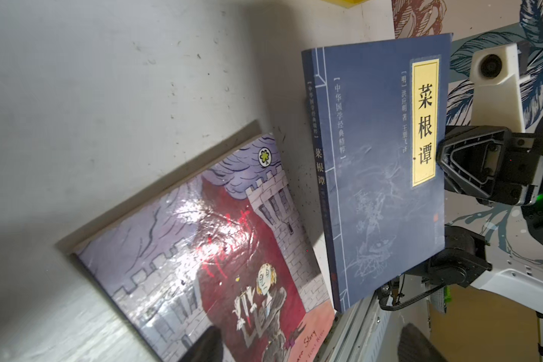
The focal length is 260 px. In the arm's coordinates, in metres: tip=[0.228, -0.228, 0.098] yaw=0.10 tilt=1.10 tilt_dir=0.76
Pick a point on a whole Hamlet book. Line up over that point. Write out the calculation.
Whole Hamlet book: pixel (206, 259)
Spot straight below the gripper: (176, 300)
Gap right in the image ≈ 0.017 m
Gap up in the image ≈ 0.018 m
Image right, in the arm's axes = (cos(yaw), sin(yaw)) = (cos(0.10), sin(0.10)) = (0.995, 0.100)
Image up, in the arm's axes = (-sin(yaw), cos(yaw)) = (-0.100, 0.995)
Move = gap right × image right + gap up × image up = 0.017 × (0.995, 0.100) + 0.018 × (-0.100, 0.995) = (0.015, 0.020) m
Goal = tip + move = (0.228, -0.228) + (0.015, 0.020) = (0.243, -0.208) m
Distance to move = √(0.015² + 0.020²) = 0.025 m
Lined up before the move (within 0.02 m)? 0.025 ≥ 0.02, so no
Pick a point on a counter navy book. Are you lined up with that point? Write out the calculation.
Counter navy book: pixel (375, 85)
Spot straight below the gripper: (176, 300)
Gap right in the image ≈ 0.087 m
Gap up in the image ≈ 0.128 m
Image right, in the arm's axes = (cos(yaw), sin(yaw)) = (cos(0.10), sin(0.10)) = (0.995, 0.100)
Image up, in the arm's axes = (-sin(yaw), cos(yaw)) = (-0.100, 0.995)
Move = gap right × image right + gap up × image up = 0.087 × (0.995, 0.100) + 0.128 × (-0.100, 0.995) = (0.074, 0.136) m
Goal = tip + move = (0.228, -0.228) + (0.074, 0.136) = (0.302, -0.092) m
Distance to move = √(0.074² + 0.136²) = 0.155 m
Lined up (within 0.02 m)? 0.155 ≥ 0.02, so no
